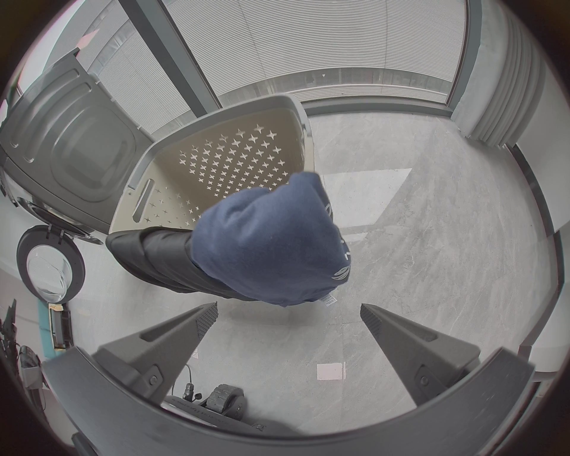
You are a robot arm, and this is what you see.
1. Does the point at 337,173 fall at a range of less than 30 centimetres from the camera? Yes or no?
no
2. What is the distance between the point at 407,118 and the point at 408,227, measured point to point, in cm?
67 centimetres
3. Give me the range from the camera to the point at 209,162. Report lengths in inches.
14 inches
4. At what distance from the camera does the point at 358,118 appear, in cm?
64 centimetres
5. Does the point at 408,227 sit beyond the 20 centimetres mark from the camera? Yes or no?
yes
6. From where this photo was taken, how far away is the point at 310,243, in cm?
11 centimetres
